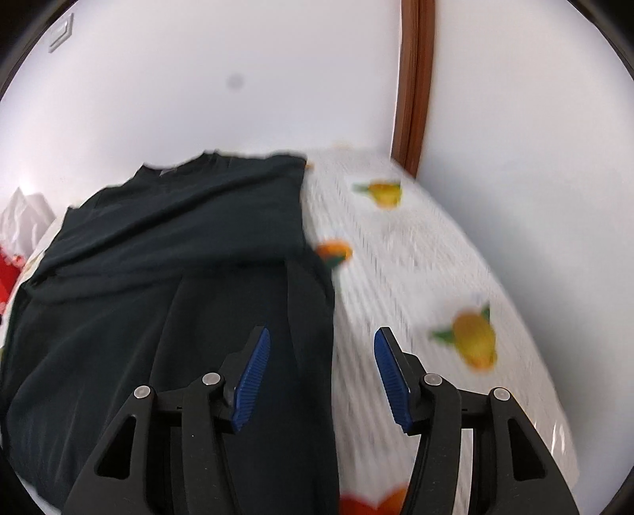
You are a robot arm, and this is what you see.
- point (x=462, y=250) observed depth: 11 inches
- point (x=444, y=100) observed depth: 14 inches
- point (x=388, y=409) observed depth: 6 inches
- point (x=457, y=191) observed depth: 16 inches
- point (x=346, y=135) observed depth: 19 inches
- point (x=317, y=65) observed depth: 14 inches
